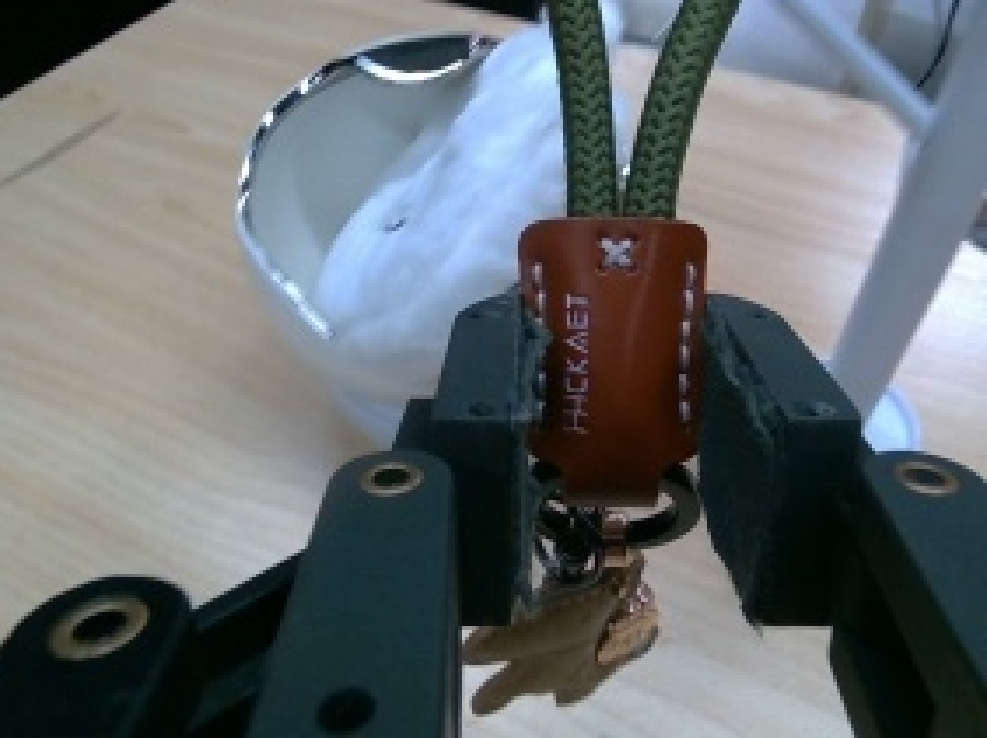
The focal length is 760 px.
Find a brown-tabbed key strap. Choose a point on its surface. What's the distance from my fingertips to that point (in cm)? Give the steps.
Where the fingertips would meet: pixel (611, 362), depth ~ 11.2 cm
Brown-tabbed key strap: pixel (610, 271), depth ~ 8.9 cm
Forward = object depth - fingertip depth = 8.9 - 11.2 = -2.3 cm
Right of the fingertips ~ -0.2 cm
Down from the fingertips ~ -1.2 cm
Distance = sqrt(forward**2 + right**2 + down**2) = sqrt((-2.3)**2 + (-0.2)**2 + (-1.2)**2) = 2.6 cm
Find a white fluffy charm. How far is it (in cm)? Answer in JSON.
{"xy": [421, 257], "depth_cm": 19.4}
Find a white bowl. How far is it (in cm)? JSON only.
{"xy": [344, 120], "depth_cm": 27.8}
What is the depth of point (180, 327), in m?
0.330
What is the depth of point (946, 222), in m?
0.196
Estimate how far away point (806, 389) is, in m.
0.077
